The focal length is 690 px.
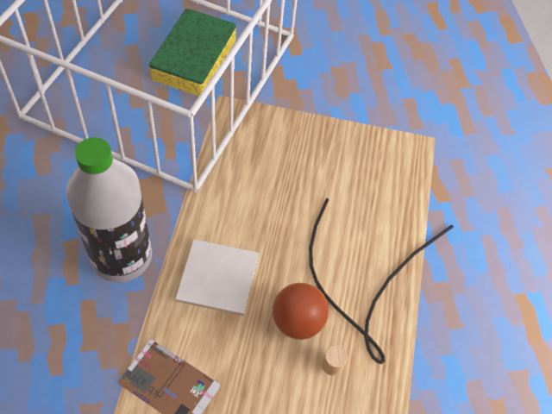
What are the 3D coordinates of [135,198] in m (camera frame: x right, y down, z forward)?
(-0.128, -0.007, 0.629)

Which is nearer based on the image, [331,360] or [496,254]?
[331,360]

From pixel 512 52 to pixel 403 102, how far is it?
0.621 ft

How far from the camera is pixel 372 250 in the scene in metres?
0.766

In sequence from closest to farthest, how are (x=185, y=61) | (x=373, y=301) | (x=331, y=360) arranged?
1. (x=331, y=360)
2. (x=373, y=301)
3. (x=185, y=61)

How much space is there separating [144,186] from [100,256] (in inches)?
5.32

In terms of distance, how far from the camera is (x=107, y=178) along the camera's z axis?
599 mm

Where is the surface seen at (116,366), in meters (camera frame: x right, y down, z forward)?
(-0.158, 0.157, 0.679)

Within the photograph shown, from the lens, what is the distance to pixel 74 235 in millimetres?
753

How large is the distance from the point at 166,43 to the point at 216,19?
0.077m

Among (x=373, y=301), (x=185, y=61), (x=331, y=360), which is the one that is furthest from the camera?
(x=185, y=61)

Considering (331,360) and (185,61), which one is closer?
(331,360)

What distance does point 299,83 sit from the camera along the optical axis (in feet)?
2.921

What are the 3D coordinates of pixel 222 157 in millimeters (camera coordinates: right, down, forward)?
(-64, -59, 820)

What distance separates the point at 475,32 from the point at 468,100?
5.07 inches

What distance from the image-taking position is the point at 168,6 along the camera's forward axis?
949 millimetres

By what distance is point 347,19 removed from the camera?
37.73 inches

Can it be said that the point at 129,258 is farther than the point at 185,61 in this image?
No

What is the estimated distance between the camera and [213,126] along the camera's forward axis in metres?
0.755

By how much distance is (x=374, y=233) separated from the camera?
77.8cm

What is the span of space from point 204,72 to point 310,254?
26.9 cm

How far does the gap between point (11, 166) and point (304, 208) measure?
0.341 meters

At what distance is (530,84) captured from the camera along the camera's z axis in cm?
91.5
